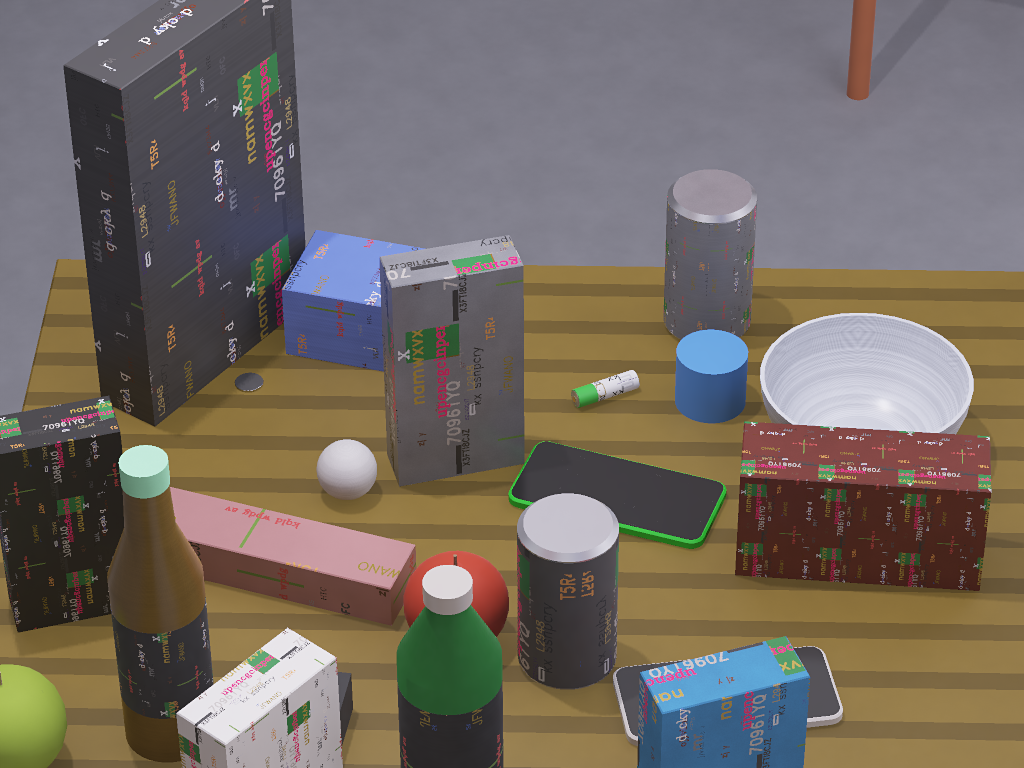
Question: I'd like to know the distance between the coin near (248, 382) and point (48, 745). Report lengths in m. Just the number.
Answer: 0.42

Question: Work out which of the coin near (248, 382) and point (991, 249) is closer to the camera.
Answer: coin near (248, 382)

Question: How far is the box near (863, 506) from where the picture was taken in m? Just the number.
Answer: 2.13

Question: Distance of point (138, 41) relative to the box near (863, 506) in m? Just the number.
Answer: 0.59

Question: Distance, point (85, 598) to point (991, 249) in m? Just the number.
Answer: 1.80

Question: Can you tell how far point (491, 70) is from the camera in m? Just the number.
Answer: 4.00

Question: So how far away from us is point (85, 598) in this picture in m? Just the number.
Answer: 2.14

